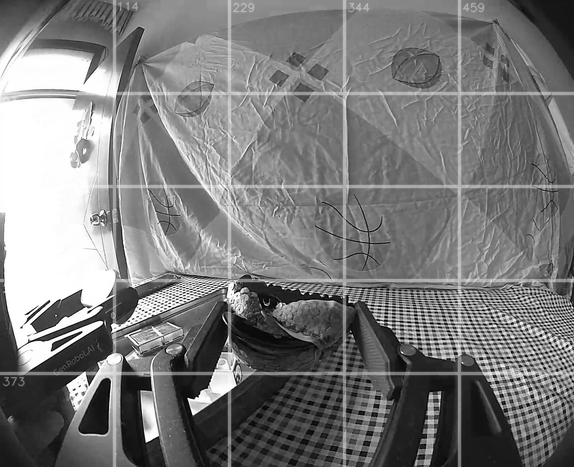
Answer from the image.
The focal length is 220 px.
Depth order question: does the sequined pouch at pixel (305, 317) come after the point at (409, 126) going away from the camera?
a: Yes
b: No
b
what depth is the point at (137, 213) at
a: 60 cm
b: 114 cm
a
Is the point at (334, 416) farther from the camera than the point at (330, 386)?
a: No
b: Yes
a
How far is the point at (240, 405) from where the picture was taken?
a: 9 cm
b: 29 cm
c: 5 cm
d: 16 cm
d
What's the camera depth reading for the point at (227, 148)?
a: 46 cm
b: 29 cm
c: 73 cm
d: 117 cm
a
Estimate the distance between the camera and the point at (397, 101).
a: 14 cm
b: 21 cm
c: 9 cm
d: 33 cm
d
